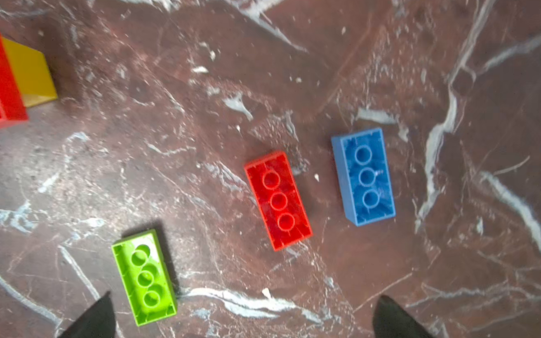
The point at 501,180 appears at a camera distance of 268 millimeters.
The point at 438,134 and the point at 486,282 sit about 137 millimeters from each other.
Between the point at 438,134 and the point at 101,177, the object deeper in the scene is the point at 438,134.
